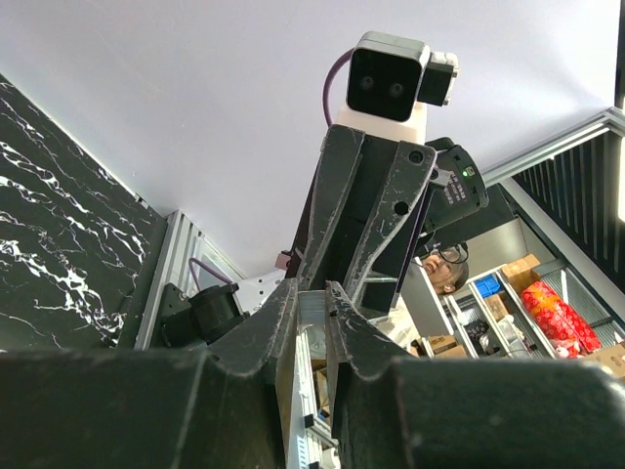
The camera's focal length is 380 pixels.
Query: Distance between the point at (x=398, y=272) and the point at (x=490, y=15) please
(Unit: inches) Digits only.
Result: 25.6
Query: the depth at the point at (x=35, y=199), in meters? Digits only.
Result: 0.518
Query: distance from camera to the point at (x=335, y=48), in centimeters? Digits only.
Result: 66.2
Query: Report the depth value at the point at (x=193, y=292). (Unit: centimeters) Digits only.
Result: 75.6
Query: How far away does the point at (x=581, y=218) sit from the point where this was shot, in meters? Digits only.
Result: 3.348
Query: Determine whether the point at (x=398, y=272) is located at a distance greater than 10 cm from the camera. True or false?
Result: true
